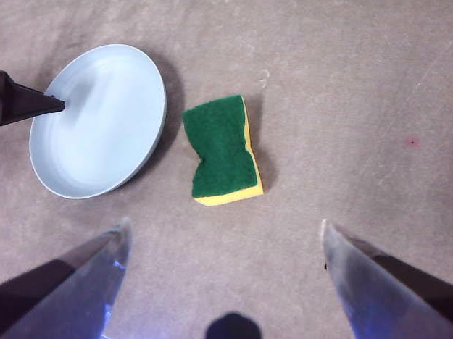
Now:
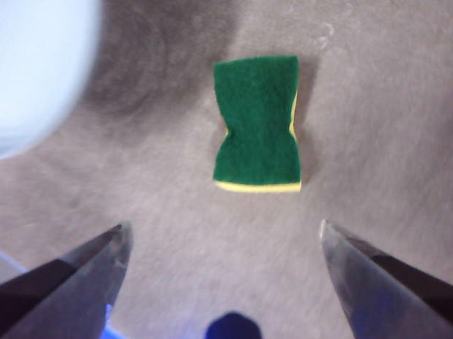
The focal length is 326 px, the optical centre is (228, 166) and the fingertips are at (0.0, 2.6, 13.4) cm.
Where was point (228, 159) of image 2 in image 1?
[201, 179]
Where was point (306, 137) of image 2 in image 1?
[263, 153]
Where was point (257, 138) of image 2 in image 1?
[220, 158]
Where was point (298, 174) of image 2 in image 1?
[255, 178]
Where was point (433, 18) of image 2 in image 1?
[339, 49]
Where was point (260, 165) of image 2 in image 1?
[225, 177]
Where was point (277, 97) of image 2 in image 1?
[231, 126]
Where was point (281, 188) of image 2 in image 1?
[246, 193]
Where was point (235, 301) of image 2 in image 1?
[230, 299]
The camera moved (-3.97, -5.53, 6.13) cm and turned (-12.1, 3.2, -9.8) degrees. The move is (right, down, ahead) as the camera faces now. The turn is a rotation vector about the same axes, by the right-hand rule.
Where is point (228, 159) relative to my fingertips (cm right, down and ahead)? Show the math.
In image 1: (201, 179)
Lens distortion: small
Without the rotation = (201, 179) rotated by (12.1, -3.2, 9.8) degrees = (186, 103)
Parallax in y = 103 − 159 = -56 px
Pixels from centre = 103 − 166 = -63 px
Depth = (focal length × move down − pixels from centre × move ahead) / parallax = (326 × (-5.53) − (-63) × 6.13) / (-56) = (-1802.78 − (-386.19)) / (-56) = -1416.59 / (-56) = 25.3 cm
Right of the camera = (x − centre x) × depth / focal length = (228 − 228) × 25.3 / 326 = 0.0 cm
Down from the camera = (y − centre y) × depth / focal length = (159 − 166) × 25.3 / 326 = -0.5 cm
Offset = (right, down, depth) − fingertips = (0.0, -0.5, 25.3) − (0.0, 2.6, 13.4) = (0.0, -3.1, 11.9) cm
Between the fingers? no
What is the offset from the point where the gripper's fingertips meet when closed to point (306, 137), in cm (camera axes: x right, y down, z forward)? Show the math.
In image 1: (263, 153)
Lens distortion: small
Without the rotation = (263, 153) rotated by (12.1, -3.2, 9.8) degrees = (253, 88)
Parallax in x = 253 − 306 = -53 px
Pixels from centre = 253 − 228 = 25 px
Depth = (focal length × move right − pixels from centre × move ahead) / parallax = (326 × (-3.97) − 25 × 6.13) / (-53) = (-1294.22 − 153.25) / (-53) = -1447.47 / (-53) = 27.3 cm
Right of the camera = (x − centre x) × depth / focal length = (306 − 228) × 27.3 / 326 = 6.5 cm
Down from the camera = (y − centre y) × depth / focal length = (137 − 166) × 27.3 / 326 = -2.4 cm
Offset = (right, down, depth) − fingertips = (6.5, -2.4, 27.3) − (0.0, 2.6, 13.4) = (6.5, -5.0, 13.9) cm
Between the fingers? no
